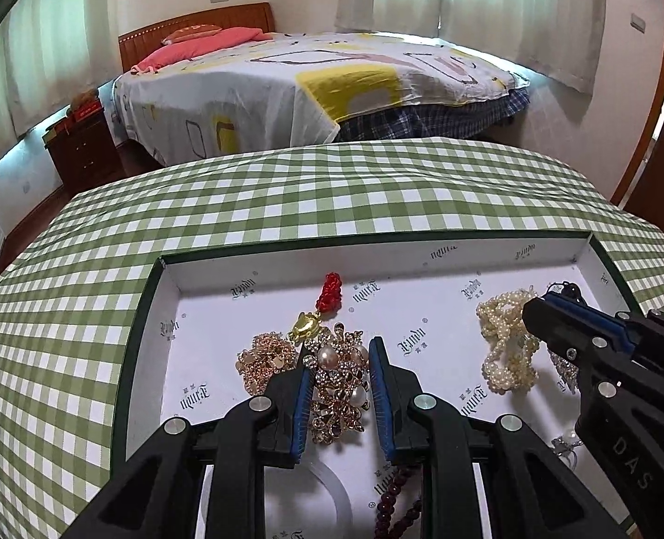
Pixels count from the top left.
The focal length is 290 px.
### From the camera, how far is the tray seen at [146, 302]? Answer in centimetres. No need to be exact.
14 cm

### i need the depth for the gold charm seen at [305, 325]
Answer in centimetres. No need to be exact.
16 cm

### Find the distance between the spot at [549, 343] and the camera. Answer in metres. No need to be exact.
0.10 m

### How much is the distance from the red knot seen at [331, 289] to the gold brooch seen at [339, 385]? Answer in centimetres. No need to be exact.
6 cm

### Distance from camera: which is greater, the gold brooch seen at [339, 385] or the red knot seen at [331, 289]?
the red knot

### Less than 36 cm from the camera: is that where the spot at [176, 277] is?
yes

